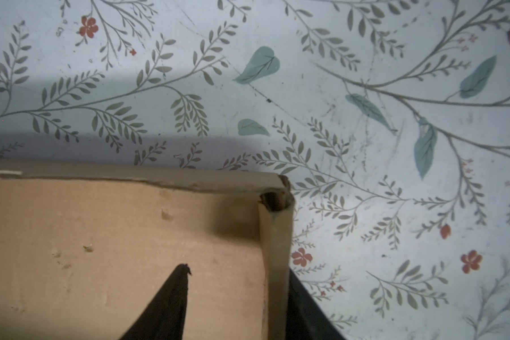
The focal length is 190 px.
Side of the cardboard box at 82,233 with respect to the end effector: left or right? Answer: Left
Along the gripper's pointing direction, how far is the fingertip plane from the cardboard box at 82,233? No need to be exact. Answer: 0.04 metres
